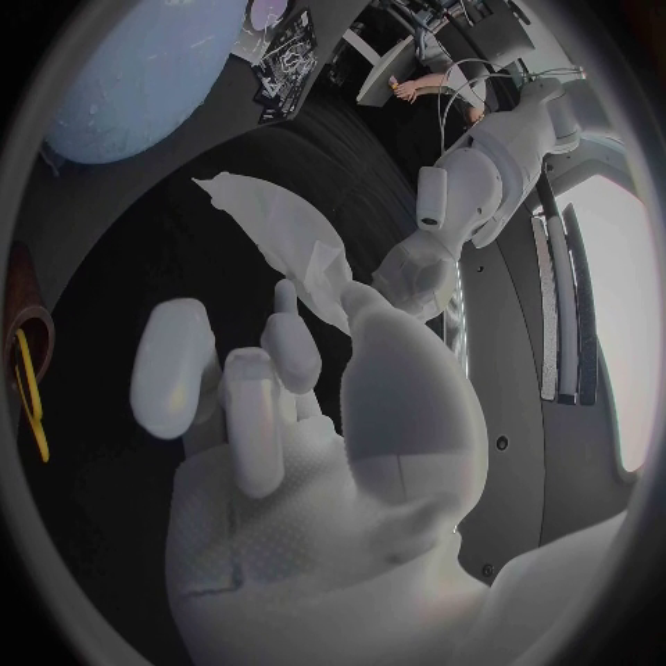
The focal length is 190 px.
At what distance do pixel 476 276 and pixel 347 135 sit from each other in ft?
5.421

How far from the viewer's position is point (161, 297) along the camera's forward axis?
395 millimetres

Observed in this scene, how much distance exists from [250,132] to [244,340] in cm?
87.3

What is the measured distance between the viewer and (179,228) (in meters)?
0.449

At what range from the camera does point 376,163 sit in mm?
1549

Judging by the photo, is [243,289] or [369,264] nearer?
[243,289]

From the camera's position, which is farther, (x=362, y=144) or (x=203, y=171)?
(x=362, y=144)

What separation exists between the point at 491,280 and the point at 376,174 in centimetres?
134.4

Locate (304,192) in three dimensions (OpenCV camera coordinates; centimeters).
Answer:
(-11.4, -55.4, 81.9)

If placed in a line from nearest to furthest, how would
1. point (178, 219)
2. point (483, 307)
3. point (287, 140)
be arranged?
point (178, 219)
point (287, 140)
point (483, 307)

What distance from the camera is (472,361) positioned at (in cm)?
122.0

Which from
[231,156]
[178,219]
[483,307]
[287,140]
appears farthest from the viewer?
[483,307]

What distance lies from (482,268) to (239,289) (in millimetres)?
2094

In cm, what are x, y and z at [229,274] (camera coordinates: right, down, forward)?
(-30.9, -14.8, 53.0)

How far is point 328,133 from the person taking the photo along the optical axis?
1.140m

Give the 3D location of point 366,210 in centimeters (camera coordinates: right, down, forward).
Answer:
(26.4, -65.9, 113.8)

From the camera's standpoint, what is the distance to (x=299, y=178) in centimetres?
82.0

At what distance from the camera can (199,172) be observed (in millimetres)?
510

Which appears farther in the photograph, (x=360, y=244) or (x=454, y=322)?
(x=454, y=322)

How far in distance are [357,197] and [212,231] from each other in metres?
0.937

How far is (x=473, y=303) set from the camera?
1.412 meters

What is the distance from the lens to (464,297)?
60.00 inches

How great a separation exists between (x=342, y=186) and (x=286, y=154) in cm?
38.2
